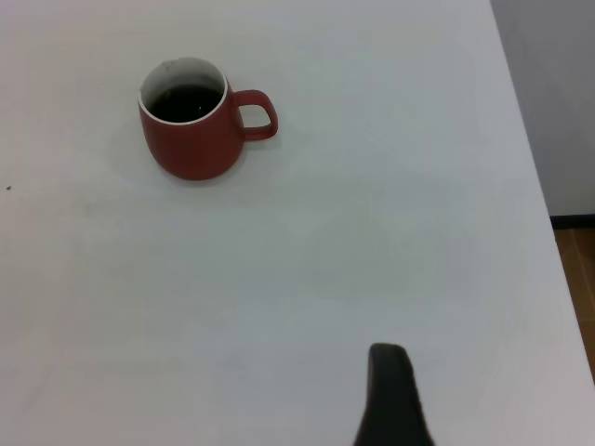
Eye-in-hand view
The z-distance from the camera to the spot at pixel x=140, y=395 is 47.2cm.
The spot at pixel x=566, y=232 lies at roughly 151.1cm from the camera.
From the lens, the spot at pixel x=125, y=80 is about 63.8cm away.
